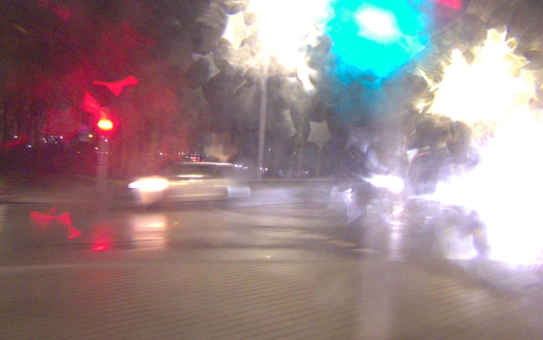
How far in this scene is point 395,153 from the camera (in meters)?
2.92

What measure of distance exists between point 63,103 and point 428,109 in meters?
29.0

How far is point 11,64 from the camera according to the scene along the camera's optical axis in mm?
14162

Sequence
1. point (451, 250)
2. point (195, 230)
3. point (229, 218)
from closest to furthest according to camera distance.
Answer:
point (451, 250), point (195, 230), point (229, 218)

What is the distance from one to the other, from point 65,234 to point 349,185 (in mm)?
16726

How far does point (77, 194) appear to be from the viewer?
46.1 feet

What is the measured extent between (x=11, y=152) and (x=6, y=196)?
32693 mm

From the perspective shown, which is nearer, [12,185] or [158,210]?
[158,210]

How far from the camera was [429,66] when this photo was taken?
301 cm

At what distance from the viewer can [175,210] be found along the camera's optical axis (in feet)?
33.4

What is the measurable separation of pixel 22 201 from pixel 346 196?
12.1 metres

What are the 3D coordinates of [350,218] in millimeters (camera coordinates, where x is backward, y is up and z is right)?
(-9895, -1251, 2130)

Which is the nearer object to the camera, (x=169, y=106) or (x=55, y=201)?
(x=55, y=201)

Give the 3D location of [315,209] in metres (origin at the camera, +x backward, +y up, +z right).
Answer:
(-11.41, -1.16, 1.36)

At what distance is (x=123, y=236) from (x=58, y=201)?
7.15 m

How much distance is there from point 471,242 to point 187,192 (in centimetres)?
811

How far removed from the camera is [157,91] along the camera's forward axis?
1951 centimetres

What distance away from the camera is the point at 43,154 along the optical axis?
32.8m

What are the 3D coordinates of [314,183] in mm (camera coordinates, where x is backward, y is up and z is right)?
(-23149, -787, 2690)

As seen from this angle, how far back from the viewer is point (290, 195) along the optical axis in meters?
14.6

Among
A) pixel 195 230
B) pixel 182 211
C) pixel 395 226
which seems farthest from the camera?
pixel 182 211

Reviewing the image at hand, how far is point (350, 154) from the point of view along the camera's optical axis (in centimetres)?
3705

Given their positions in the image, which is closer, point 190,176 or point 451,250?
point 451,250
